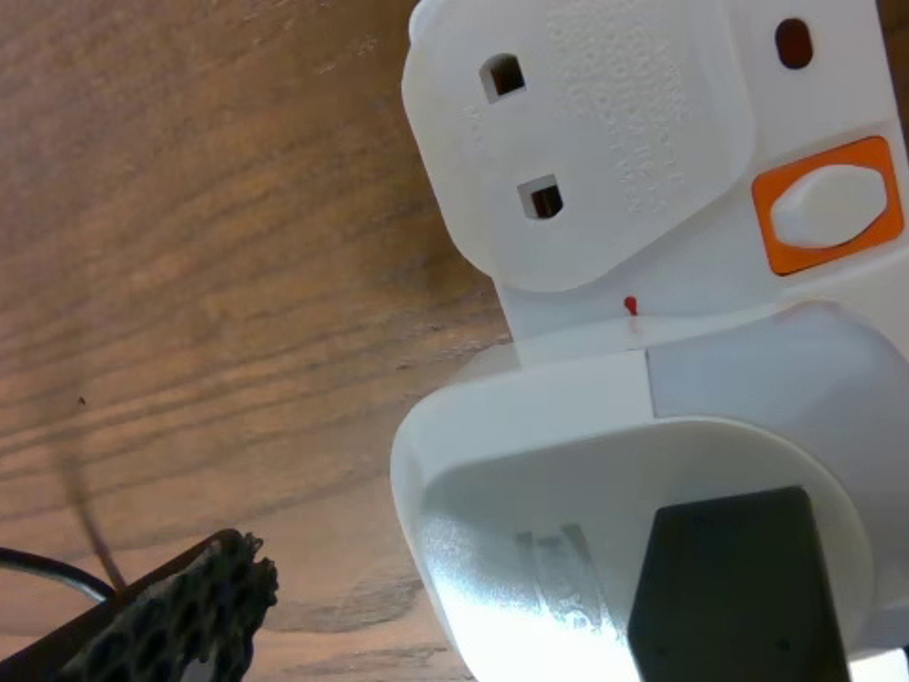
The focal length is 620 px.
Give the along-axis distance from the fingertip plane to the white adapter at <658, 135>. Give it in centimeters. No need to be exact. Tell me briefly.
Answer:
2 cm forward.
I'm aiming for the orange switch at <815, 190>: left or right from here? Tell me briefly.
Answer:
Hmm, right.
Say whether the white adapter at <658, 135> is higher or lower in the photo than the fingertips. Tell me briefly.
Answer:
The white adapter at <658, 135> is higher in the photo.
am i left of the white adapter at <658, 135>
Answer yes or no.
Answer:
yes
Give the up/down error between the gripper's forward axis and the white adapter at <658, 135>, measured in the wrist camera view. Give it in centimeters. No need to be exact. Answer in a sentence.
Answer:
Offset is 6 cm up.
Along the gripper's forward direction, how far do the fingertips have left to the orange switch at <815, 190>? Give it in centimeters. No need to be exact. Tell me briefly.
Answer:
2 cm forward.
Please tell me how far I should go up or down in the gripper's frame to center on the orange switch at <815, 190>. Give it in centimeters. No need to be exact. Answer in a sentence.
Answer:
The gripper should go 5 cm up.
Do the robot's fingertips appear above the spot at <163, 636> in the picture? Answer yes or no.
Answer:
Yes.
